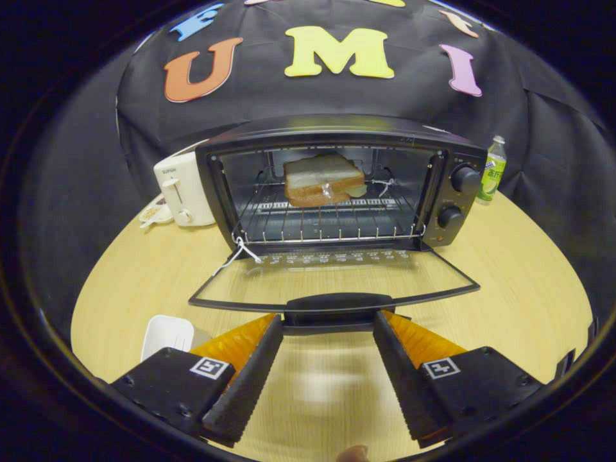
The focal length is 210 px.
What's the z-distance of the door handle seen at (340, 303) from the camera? approx. 13.8 cm
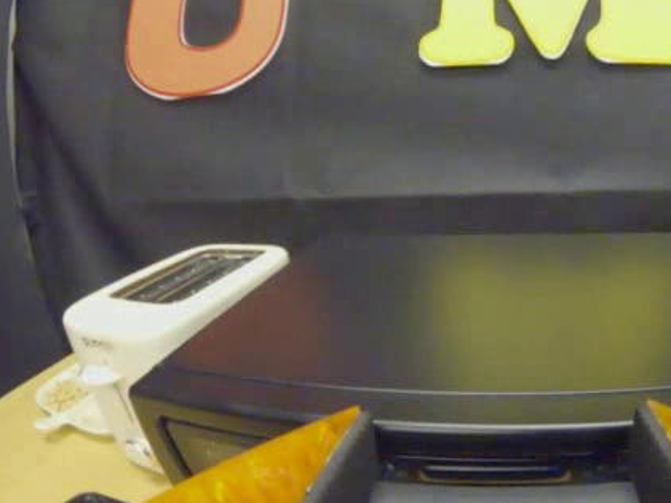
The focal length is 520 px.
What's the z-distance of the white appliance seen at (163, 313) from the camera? approx. 32.5 cm
